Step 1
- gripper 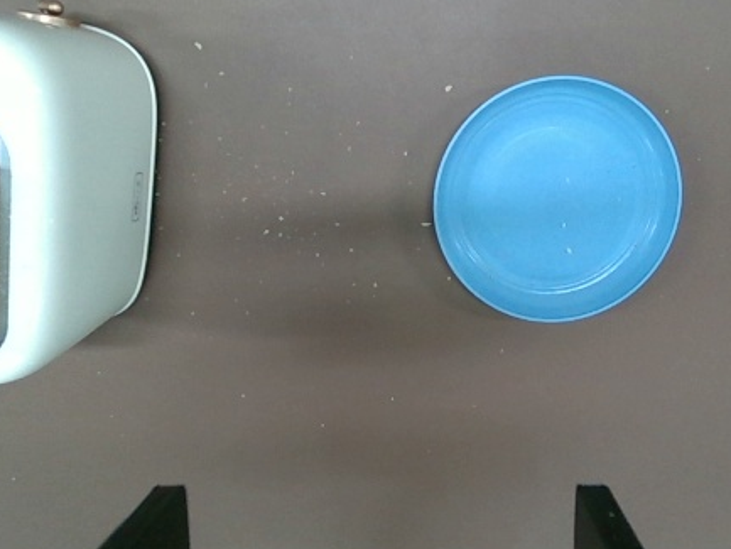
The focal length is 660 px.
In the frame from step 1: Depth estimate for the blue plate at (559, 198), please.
0.523 meters
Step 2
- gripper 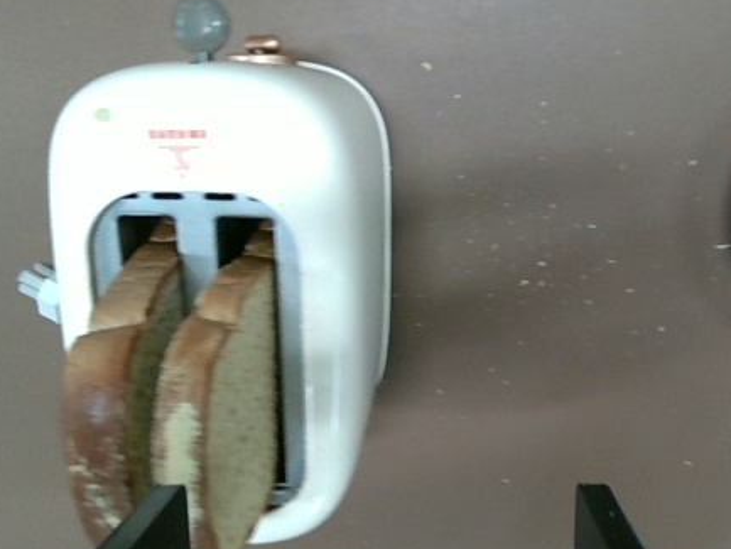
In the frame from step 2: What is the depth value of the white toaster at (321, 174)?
0.270 meters
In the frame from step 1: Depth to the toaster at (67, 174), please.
0.401 meters
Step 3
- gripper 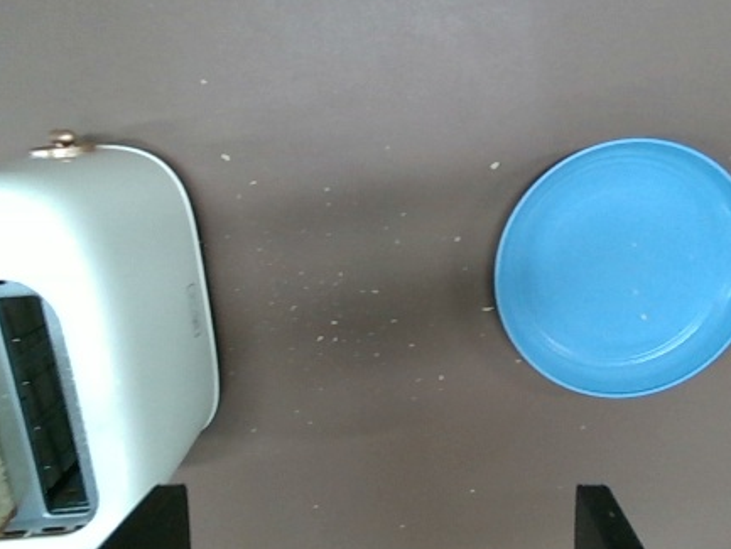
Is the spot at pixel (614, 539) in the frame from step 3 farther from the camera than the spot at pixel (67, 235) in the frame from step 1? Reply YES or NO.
NO
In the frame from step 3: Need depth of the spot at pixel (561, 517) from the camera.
0.553 meters
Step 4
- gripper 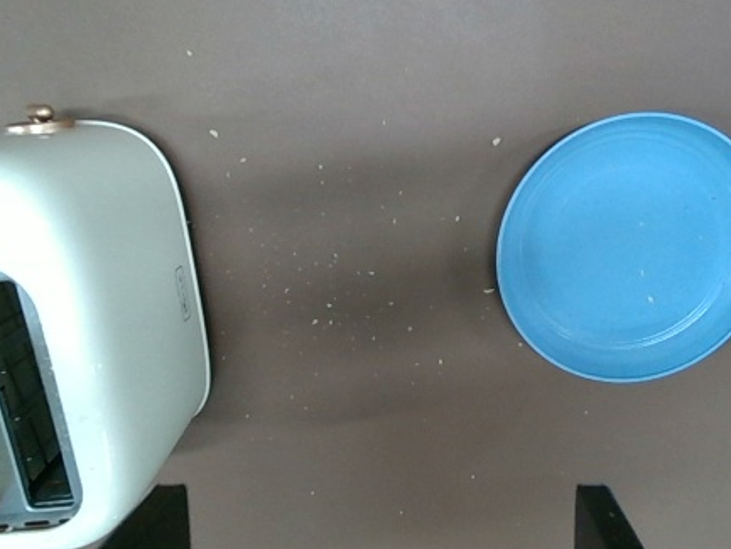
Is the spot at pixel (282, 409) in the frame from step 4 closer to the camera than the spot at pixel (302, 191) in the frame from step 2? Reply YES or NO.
NO
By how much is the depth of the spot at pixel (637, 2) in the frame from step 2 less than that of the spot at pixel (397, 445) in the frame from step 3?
0.167 meters
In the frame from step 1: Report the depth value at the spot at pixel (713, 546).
0.612 meters
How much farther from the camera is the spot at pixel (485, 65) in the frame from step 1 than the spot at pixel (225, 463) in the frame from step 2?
0.258 meters
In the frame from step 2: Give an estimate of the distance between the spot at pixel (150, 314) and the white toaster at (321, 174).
0.085 meters
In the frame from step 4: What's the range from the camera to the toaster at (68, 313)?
0.338 meters
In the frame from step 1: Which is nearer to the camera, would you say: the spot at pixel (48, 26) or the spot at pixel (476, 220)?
the spot at pixel (48, 26)
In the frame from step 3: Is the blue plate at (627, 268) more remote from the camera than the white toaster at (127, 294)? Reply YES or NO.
YES
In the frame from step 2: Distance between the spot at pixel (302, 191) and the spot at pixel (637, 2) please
0.254 meters
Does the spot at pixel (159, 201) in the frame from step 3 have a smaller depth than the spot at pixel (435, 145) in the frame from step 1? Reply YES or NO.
YES
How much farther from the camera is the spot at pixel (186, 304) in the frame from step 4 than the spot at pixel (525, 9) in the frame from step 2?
0.080 meters
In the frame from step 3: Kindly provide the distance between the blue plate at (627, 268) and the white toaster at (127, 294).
0.349 meters
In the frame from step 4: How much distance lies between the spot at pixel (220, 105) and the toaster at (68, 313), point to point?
0.187 meters
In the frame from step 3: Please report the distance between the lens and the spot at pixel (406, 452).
0.545 meters
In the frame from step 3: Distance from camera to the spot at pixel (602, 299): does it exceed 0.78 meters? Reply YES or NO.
NO
